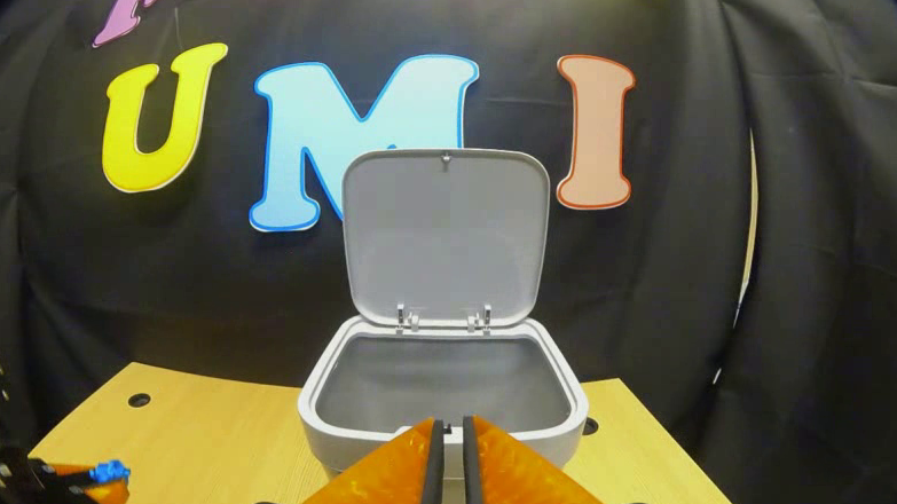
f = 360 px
Does the raised lid fit in 290 millimetres of space side to side?
Options: No | Yes
Answer: Yes
As seen in the photo, which lies farther from the camera: the raised lid or the bin?
Options: the bin | the raised lid
Answer: the bin
